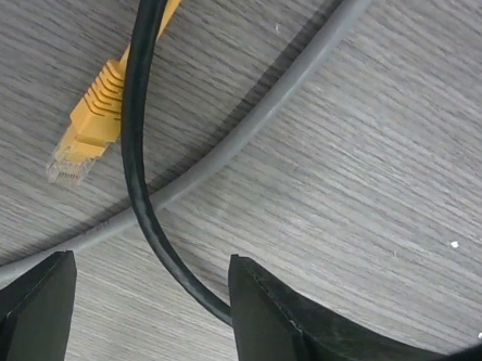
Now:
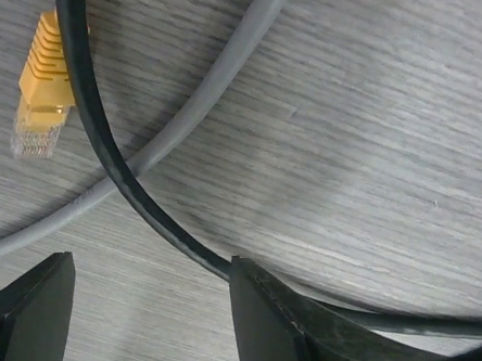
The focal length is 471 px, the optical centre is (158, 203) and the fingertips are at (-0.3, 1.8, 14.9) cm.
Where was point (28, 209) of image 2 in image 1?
[35, 239]
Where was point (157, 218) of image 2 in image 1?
[164, 246]
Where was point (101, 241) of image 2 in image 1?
[99, 274]
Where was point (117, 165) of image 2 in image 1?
[143, 197]
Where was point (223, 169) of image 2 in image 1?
[227, 212]
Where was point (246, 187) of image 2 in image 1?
[244, 230]
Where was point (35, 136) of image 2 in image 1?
[70, 164]
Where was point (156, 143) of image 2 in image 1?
[178, 184]
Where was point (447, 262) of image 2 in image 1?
[398, 306]
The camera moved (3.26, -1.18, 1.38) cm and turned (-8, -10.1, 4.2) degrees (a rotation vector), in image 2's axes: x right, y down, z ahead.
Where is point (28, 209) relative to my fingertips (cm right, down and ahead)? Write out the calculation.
Same point in image 1: (35, 239)
Lens distortion: small
With the camera's turn undone = (35, 239) rotated by (8, 10.1, -4.2) degrees = (121, 179)
Disparity in x = 121 − 28 = 93 px
Pixels from centre = 121 − 158 = -37 px
Depth = (focal length × move right − pixels from centre × move ahead) / disparity = (471 × 3.26 − (-37) × 1.38) / 93 = (1535.46 − (-51.06)) / 93 = 1586.52 / 93 = 17.1 cm
Right of the camera = (x − centre x) × depth / focal length = (28 − 158) × 17.1 / 471 = -4.7 cm
Down from the camera = (y − centre y) × depth / focal length = (209 − 203) × 17.1 / 471 = 0.2 cm
Offset = (right, down, depth) − fingertips = (-4.7, 0.2, 17.1) − (-0.3, 1.8, 14.9) = (-4.4, -1.6, 2.2) cm
If I closed now, would that point be between the fingertips? no
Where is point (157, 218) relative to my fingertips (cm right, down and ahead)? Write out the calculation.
Same point in image 1: (164, 246)
Lens distortion: small
With the camera's turn undone = (164, 246) rotated by (8, 10.1, -4.2) degrees = (249, 177)
Disparity in x = 249 − 157 = 92 px
Pixels from centre = 249 − 158 = 91 px
Depth = (focal length × move right − pixels from centre × move ahead) / disparity = (471 × 3.26 − 91 × 1.38) / 92 = (1535.46 − 125.58) / 92 = 1409.88 / 92 = 15.3 cm
Right of the camera = (x − centre x) × depth / focal length = (157 − 158) × 15.3 / 471 = 0.0 cm
Down from the camera = (y − centre y) × depth / focal length = (218 − 203) × 15.3 / 471 = 0.5 cm
Offset = (right, down, depth) − fingertips = (0.0, 0.5, 15.3) − (-0.3, 1.8, 14.9) = (0.3, -1.3, 0.4) cm
If I closed now, would that point be between the fingertips? maybe
